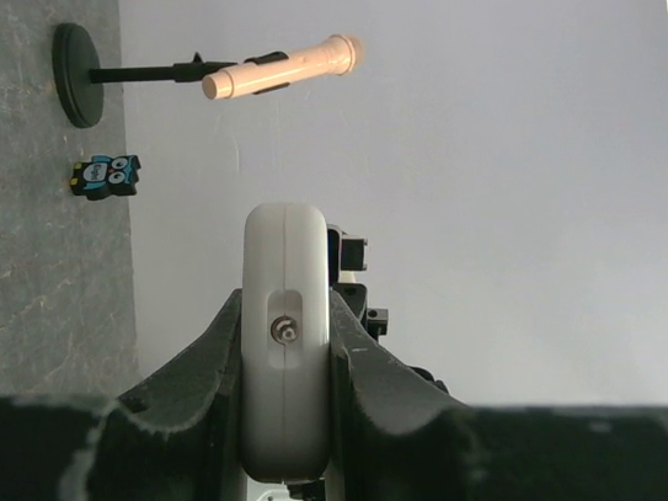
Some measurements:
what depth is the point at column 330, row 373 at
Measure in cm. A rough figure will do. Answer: 11 cm
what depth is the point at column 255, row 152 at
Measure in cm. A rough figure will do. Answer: 86 cm
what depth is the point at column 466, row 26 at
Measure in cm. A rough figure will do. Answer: 90 cm
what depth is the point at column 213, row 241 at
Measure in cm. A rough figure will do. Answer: 85 cm
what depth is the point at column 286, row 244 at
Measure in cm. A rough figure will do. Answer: 11 cm
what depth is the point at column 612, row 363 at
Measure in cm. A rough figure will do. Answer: 90 cm
